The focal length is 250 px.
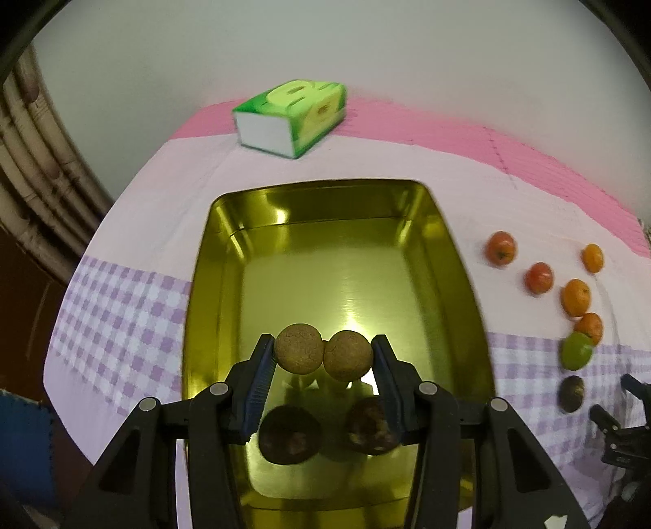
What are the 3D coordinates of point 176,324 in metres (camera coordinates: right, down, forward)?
(-0.122, 0.040, 0.179)

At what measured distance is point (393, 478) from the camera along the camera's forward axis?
0.124m

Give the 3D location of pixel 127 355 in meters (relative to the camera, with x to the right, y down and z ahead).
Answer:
(-0.176, 0.071, 0.165)

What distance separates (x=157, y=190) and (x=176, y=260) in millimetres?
140

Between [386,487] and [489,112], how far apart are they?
546 millimetres

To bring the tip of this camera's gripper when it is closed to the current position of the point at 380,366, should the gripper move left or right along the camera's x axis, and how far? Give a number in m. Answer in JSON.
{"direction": "right", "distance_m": 0.023}

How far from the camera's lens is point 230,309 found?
183 mm

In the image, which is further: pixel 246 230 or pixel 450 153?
pixel 450 153

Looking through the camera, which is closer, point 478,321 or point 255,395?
point 255,395

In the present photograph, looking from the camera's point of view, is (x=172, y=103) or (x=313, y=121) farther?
(x=172, y=103)

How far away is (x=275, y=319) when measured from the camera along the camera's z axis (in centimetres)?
18.1

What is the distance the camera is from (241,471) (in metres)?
0.127

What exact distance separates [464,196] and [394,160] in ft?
0.309

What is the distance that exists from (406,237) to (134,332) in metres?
0.261

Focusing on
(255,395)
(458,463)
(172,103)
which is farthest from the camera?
(172,103)

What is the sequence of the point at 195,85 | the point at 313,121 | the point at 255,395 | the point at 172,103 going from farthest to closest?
the point at 172,103 > the point at 195,85 > the point at 313,121 > the point at 255,395

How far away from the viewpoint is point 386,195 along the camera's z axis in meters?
0.195

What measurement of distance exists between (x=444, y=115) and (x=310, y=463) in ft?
1.687

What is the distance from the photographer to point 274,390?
157 millimetres

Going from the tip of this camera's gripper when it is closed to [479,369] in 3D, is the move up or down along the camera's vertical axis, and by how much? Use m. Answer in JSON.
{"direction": "down", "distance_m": 0.023}

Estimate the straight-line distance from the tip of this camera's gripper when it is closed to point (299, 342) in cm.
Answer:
2.4

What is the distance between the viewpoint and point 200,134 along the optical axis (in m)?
0.332

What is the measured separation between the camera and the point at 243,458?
0.132 meters

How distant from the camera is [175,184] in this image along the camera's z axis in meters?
0.268

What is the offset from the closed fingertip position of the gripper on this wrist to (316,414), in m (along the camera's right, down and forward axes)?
(-0.005, 0.057, 0.018)

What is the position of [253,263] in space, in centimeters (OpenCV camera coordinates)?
(-5.9, -1.1, 20.4)

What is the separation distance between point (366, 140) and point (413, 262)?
0.646ft
